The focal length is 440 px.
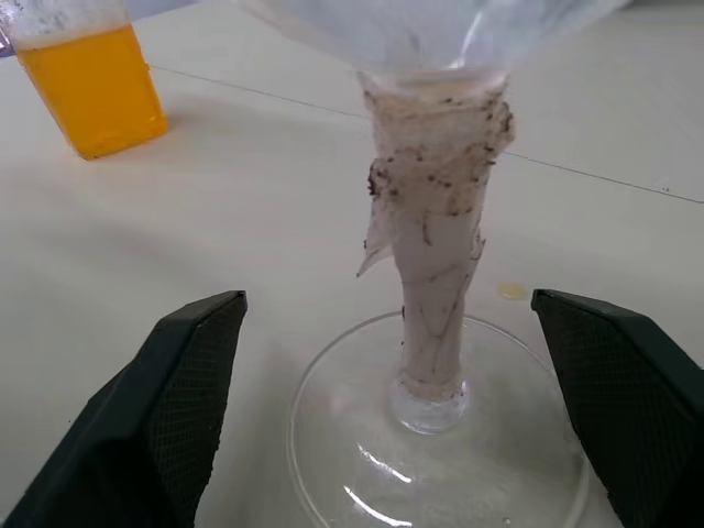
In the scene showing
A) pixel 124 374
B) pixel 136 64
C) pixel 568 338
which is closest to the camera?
pixel 124 374

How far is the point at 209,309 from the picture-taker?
3.12 inches

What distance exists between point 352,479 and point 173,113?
27.8cm

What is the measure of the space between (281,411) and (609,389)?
7.5cm

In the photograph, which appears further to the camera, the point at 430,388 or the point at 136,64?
the point at 136,64

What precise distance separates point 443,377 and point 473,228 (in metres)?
0.04

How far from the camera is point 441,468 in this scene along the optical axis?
0.317 ft

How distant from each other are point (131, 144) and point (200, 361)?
0.23 metres

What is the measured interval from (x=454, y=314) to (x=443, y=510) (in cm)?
4.3

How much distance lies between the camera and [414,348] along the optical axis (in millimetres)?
89

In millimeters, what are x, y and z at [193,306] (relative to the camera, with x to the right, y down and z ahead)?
(-29, 8, 82)

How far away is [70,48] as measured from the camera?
0.749 ft

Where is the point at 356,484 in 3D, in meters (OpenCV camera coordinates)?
(0.003, 0.050, 0.096)

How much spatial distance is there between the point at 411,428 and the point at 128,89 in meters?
0.24

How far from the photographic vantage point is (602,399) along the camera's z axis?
0.245ft

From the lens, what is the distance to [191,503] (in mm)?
69

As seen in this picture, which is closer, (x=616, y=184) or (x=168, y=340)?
(x=168, y=340)

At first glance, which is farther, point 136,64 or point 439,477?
point 136,64

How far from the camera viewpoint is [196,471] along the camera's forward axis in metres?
0.07

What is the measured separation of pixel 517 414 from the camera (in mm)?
102

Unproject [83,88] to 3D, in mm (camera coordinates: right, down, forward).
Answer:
(-145, -96, 237)

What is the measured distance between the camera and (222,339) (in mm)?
83

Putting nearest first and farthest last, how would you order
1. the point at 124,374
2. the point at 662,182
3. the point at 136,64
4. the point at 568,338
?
the point at 124,374 → the point at 568,338 → the point at 662,182 → the point at 136,64
